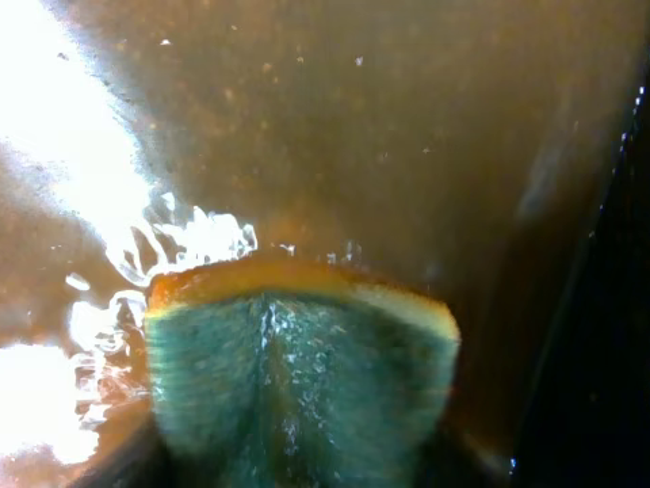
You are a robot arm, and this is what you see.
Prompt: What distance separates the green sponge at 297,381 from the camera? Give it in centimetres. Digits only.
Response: 9.1

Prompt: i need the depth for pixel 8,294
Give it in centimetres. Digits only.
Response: 8.8

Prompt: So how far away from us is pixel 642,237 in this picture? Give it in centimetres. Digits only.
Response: 8.6

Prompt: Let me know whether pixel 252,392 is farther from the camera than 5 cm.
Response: yes

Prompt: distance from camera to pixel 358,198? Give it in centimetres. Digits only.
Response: 9.3

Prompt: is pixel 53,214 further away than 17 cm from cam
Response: no

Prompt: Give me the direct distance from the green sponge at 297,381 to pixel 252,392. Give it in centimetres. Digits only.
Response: 1.0

